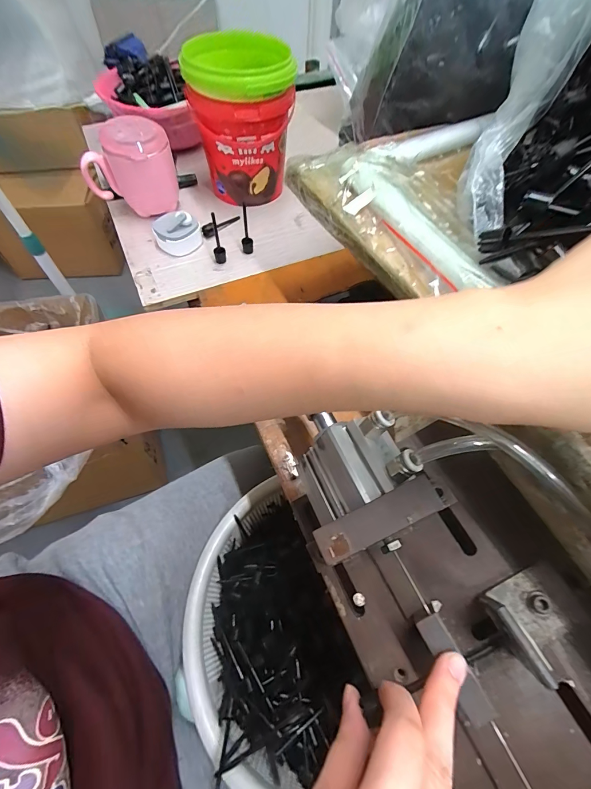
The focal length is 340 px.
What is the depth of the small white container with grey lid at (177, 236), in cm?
43.8
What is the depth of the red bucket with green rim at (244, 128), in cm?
46.8
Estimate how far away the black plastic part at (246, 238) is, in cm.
42.9
